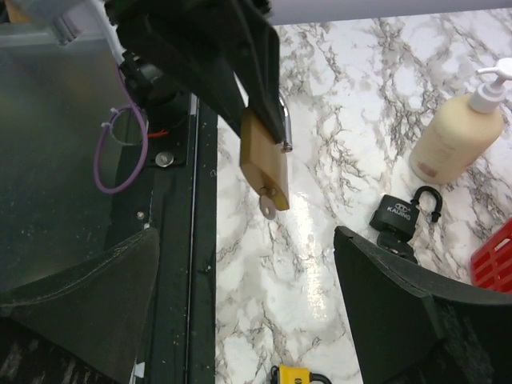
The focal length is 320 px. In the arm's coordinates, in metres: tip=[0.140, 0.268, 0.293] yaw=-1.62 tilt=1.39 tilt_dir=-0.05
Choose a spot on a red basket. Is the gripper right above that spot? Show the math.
Red basket: pixel (491, 262)
Spot straight below the gripper: (258, 320)
Offset right in the image ~ 0.267 m
Offset up in the image ~ 0.048 m
Image right, in the arm's axes = (cos(yaw), sin(yaw)) = (cos(-1.62), sin(-1.62)) = (-0.049, -0.999)
Image up, in the arm's axes = (-sin(yaw), cos(yaw)) = (0.999, -0.049)
Move = offset right * image right + offset up * image up = 0.267 * (-0.049, -0.999) + 0.048 * (0.999, -0.049) = (0.035, -0.269) m
New position = tip + move = (0.140, 0.268) + (0.035, -0.269) = (0.175, -0.001) m
Distance to move = sqrt(0.035**2 + (-0.269)**2) = 0.271 m
Lined up (within 0.02 m)? 0.271 >= 0.02, so no
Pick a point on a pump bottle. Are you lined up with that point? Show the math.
Pump bottle: pixel (466, 124)
Spot straight below the gripper: (258, 320)
Offset right in the image ~ 0.257 m
Offset up in the image ~ 0.199 m
Image right, in the arm's axes = (cos(yaw), sin(yaw)) = (cos(-1.62), sin(-1.62)) = (-0.049, -0.999)
Image up, in the arm's axes = (-sin(yaw), cos(yaw)) = (0.999, -0.049)
Move = offset right * image right + offset up * image up = 0.257 * (-0.049, -0.999) + 0.199 * (0.999, -0.049) = (0.186, -0.266) m
New position = tip + move = (0.140, 0.268) + (0.186, -0.266) = (0.326, 0.002) m
Distance to move = sqrt(0.186**2 + (-0.266)**2) = 0.325 m
Lined up (within 0.02 m)? 0.325 >= 0.02, so no
